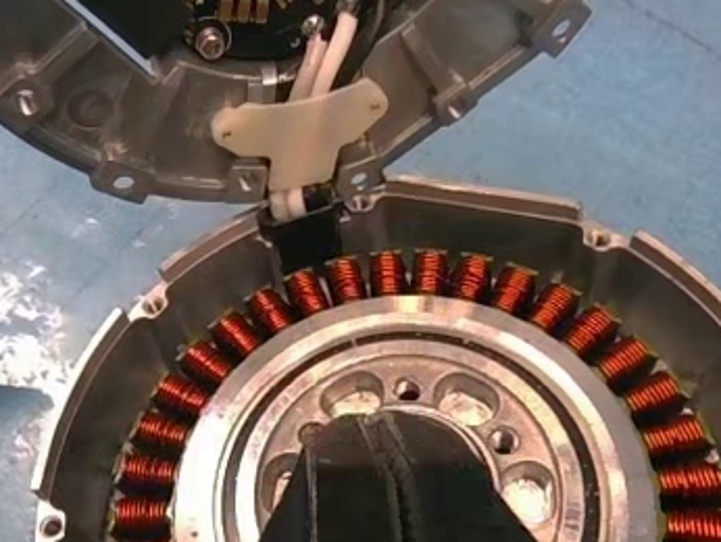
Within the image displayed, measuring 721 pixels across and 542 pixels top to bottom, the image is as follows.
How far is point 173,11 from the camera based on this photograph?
0.101 meters

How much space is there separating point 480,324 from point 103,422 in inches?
2.23

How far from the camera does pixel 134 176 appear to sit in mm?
111

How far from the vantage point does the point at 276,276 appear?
128mm

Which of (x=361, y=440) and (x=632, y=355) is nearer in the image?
(x=361, y=440)

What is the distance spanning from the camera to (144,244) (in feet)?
0.557

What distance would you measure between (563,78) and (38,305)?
12.0 centimetres

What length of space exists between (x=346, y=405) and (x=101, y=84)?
0.180 feet

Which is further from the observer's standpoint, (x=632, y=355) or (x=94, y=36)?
(x=632, y=355)

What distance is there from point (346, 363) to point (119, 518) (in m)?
0.039

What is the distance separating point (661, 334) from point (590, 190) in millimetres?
50

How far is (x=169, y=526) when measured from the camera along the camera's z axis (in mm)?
110

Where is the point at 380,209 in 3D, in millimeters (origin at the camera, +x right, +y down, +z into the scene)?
(3, -9, 127)

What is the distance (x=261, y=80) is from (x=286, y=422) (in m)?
0.047

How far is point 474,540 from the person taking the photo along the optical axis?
70 millimetres

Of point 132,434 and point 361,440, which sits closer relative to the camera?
point 361,440

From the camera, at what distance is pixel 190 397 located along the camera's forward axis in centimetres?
12.0

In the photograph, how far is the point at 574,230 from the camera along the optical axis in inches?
4.93

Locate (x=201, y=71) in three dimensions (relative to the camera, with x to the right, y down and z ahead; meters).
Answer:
(-0.020, -0.025, 0.106)

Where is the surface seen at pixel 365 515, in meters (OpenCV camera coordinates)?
(0.001, 0.021, 0.071)

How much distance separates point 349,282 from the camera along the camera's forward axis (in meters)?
0.125
